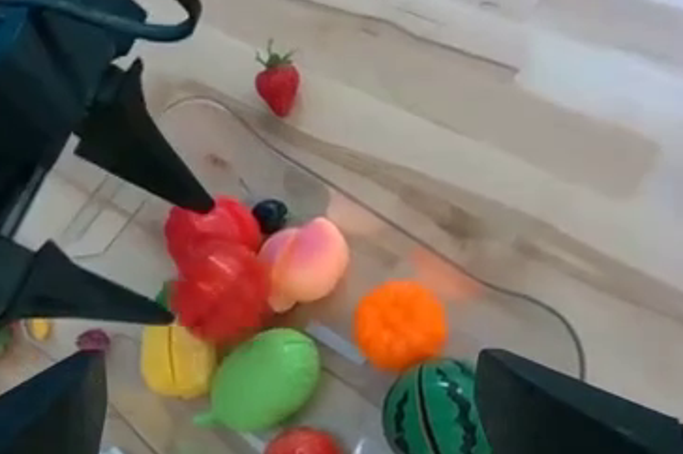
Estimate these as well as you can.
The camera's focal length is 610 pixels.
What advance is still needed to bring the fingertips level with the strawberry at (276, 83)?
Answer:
Around 348 mm
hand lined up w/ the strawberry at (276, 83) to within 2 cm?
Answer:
No
